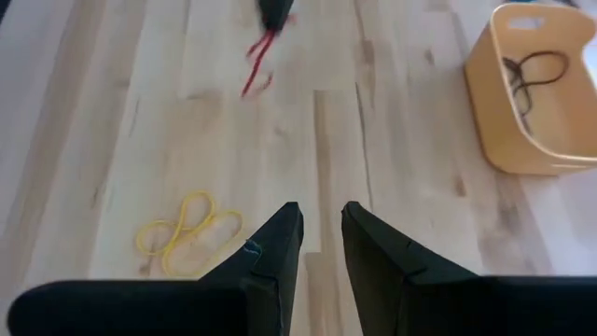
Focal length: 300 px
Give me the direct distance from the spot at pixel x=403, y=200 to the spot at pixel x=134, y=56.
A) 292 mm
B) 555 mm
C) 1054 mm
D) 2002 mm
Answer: A) 292 mm
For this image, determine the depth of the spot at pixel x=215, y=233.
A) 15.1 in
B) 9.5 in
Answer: B) 9.5 in
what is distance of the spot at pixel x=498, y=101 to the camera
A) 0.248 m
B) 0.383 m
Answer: A) 0.248 m
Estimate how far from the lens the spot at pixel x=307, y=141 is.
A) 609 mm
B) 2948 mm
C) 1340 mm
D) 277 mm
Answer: D) 277 mm
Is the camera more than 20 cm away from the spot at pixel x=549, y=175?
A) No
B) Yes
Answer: B) Yes
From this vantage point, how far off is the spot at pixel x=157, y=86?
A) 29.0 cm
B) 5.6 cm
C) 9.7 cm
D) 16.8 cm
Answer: A) 29.0 cm
